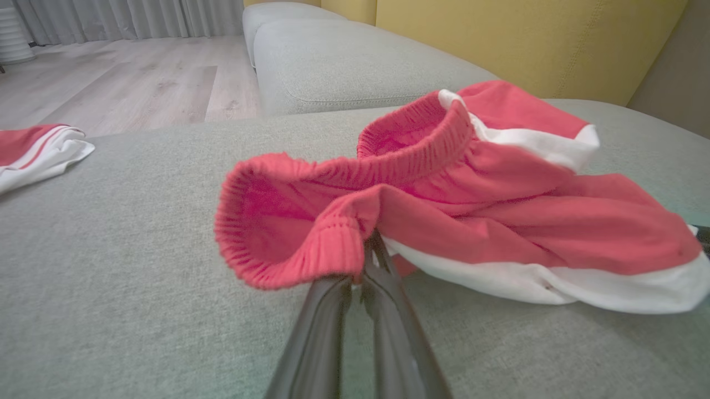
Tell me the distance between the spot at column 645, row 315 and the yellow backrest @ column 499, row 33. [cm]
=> 79.3 centimeters
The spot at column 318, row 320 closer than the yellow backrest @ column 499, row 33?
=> yep
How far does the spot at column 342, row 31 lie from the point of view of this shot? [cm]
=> 90.1 centimeters
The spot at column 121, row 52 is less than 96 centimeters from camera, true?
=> nope
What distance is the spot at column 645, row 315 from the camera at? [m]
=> 0.135 meters
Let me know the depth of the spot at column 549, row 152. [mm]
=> 129 millimeters
